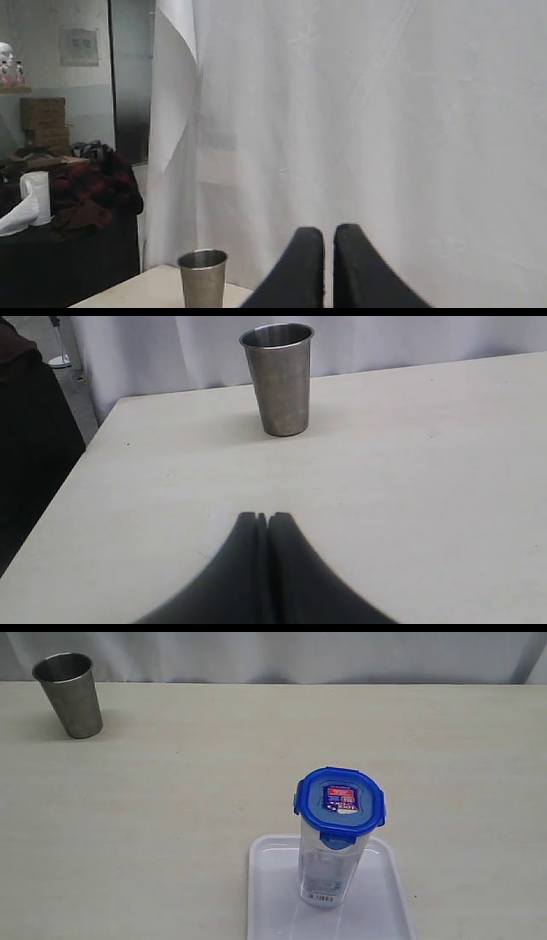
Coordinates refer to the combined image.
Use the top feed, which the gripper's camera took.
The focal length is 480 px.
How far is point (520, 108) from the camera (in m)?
0.72
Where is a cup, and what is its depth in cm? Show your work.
Location: (202, 289)
Opposite edges: (182, 291), (224, 291)
Size in pixels = 224 - 182 = 42 px
True size ≈ 7.2 cm
Depth = focal length * true size / size in pixels = 480 * 7.2 / 42 = 82.3 cm
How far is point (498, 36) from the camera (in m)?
0.72
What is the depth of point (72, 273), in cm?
103.2
